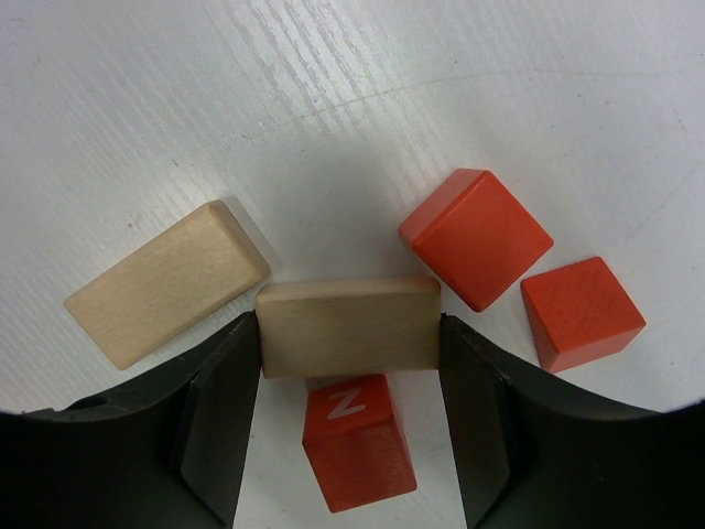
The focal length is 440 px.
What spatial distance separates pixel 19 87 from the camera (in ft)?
0.440

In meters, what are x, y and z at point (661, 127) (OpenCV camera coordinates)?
(0.103, -0.045, 0.142)

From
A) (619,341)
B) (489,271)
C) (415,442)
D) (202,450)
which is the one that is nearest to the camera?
(202,450)

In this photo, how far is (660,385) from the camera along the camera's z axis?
0.163 m

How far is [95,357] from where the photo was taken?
156 mm

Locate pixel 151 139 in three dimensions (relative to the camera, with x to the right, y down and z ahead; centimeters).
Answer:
(-6.3, -4.0, 13.9)

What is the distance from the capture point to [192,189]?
0.468 ft

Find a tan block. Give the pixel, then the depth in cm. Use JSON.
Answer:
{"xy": [347, 325], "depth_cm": 13.7}

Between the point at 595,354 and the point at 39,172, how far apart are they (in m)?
0.197

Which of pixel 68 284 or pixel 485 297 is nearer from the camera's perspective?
pixel 485 297

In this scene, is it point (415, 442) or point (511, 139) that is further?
point (415, 442)

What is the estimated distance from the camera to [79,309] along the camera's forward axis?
13.8 cm

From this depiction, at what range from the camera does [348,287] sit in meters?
0.141

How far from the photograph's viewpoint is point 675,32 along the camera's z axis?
13.5 centimetres

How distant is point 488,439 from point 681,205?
4.61 inches

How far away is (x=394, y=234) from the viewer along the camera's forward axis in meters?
0.148

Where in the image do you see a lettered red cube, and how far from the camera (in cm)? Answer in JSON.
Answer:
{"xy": [358, 441], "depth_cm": 13.3}

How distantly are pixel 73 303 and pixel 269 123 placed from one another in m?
0.085

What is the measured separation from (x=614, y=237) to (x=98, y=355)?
0.616ft
